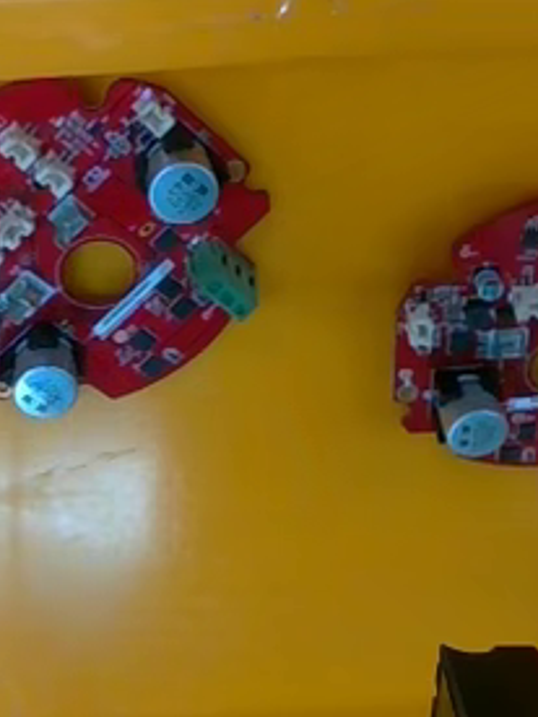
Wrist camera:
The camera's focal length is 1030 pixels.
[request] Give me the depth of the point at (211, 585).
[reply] 319 mm.
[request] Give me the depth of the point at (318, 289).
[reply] 269 mm.
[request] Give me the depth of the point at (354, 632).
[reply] 334 mm.
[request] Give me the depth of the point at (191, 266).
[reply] 253 mm.
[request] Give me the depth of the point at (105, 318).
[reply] 261 mm.
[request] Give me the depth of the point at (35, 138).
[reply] 229 mm.
